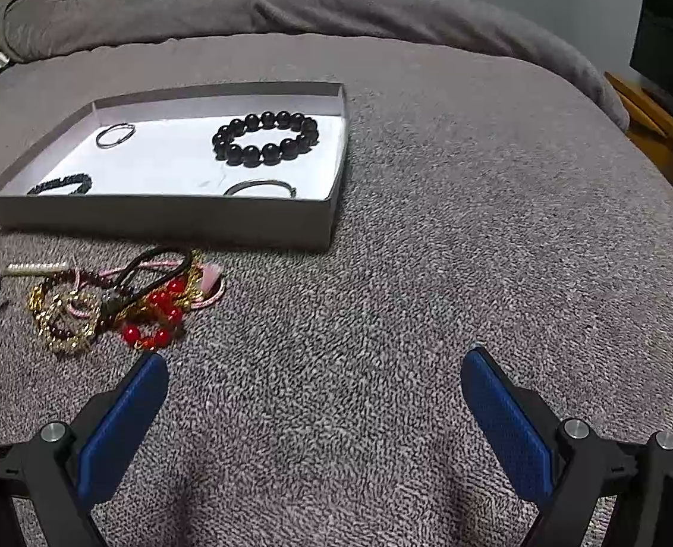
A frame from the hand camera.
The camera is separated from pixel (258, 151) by 265 millimeters.
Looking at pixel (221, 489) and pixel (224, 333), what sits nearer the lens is pixel (221, 489).
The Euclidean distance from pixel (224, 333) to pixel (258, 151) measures 156 millimeters.
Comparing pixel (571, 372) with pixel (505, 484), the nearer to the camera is pixel (505, 484).
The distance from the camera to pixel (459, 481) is 134 millimeters.
